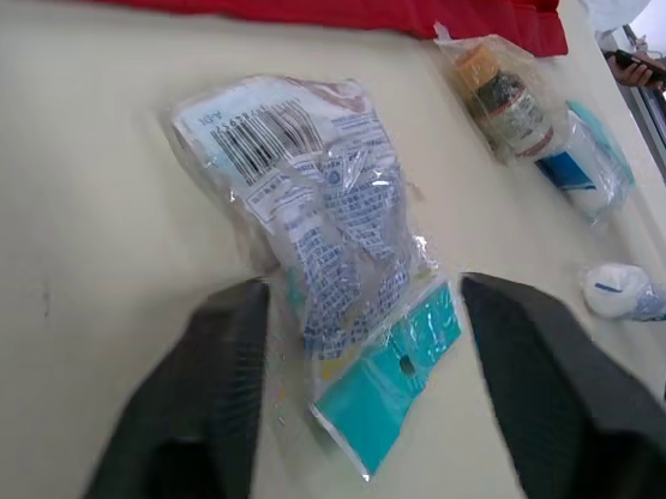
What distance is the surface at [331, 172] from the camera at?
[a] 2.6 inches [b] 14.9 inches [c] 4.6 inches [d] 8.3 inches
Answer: [c] 4.6 inches
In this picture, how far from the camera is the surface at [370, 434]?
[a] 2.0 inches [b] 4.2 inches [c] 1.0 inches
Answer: [b] 4.2 inches
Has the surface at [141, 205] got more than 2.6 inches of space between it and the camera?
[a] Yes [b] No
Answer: [a] Yes
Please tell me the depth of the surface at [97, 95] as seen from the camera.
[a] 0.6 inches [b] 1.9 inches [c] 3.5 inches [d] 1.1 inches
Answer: [c] 3.5 inches
